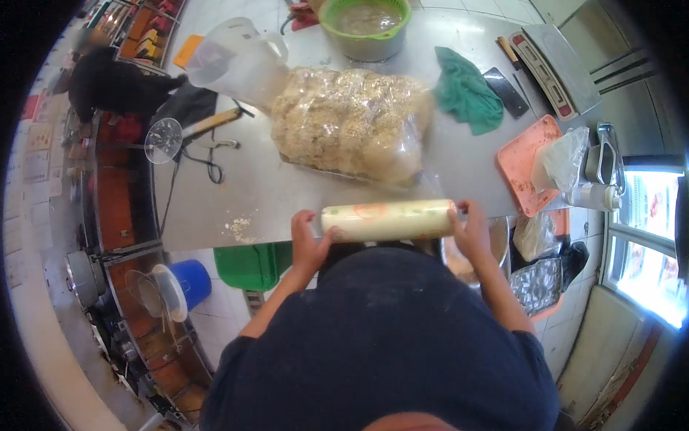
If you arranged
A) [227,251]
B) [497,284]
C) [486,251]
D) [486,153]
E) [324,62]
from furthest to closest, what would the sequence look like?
1. [227,251]
2. [324,62]
3. [486,153]
4. [486,251]
5. [497,284]

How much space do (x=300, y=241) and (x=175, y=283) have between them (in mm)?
1449

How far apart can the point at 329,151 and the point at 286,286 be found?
32.0 centimetres

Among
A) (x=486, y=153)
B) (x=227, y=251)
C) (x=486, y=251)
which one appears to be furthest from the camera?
(x=227, y=251)

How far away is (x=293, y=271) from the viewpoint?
0.474 meters

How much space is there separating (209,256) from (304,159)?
1.410 metres

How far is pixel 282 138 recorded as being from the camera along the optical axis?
0.494 metres

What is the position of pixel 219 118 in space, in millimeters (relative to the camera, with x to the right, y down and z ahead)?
(-425, -333, 631)

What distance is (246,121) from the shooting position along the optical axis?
619 millimetres

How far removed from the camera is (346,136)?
0.460 meters

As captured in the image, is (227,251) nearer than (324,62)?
No

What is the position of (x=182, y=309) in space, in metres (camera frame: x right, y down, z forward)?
(-1.188, 0.668, 1.227)

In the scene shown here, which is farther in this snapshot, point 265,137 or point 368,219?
point 265,137

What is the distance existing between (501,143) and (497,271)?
1.147 feet

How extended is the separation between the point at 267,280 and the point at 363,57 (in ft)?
3.123

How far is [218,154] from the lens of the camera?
0.649 meters

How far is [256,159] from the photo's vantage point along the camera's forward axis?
2.029 ft

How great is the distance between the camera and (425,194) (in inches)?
20.70

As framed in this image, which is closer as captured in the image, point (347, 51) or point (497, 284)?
point (497, 284)

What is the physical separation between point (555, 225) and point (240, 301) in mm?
2272

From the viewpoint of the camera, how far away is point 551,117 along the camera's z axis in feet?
1.412

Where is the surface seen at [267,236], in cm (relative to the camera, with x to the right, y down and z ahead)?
(-22.8, 6.1, 64.3)

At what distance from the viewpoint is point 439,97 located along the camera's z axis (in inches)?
19.31
